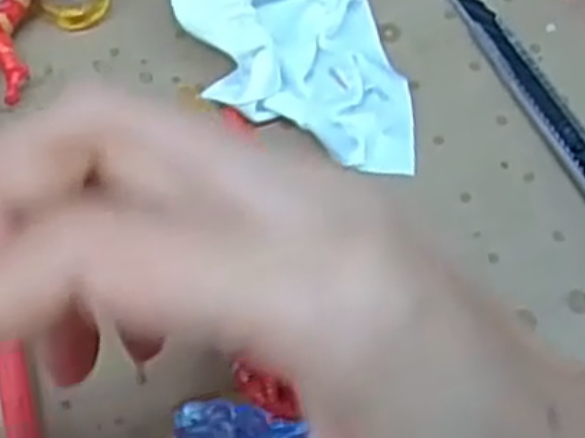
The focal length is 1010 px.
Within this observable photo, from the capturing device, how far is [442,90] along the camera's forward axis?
301mm

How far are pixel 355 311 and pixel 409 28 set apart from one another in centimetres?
18.2

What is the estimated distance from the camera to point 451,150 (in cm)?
29.2

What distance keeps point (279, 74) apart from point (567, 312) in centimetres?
10.5

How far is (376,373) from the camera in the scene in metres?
0.15

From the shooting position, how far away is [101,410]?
26.0 cm

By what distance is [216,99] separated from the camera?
29.5 centimetres

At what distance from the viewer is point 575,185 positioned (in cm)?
28.2

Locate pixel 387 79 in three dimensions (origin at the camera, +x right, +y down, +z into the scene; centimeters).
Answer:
(2.8, -4.0, 29.3)

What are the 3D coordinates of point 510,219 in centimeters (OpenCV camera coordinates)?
(6.2, 0.0, 28.1)

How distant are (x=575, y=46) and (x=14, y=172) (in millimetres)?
200

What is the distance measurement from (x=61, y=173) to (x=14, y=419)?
0.10 meters

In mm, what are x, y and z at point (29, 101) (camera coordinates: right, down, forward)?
(-76, -34, 301)

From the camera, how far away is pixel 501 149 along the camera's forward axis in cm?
29.1

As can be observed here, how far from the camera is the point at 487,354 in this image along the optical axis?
0.551 ft

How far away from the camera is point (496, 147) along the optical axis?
0.29 metres
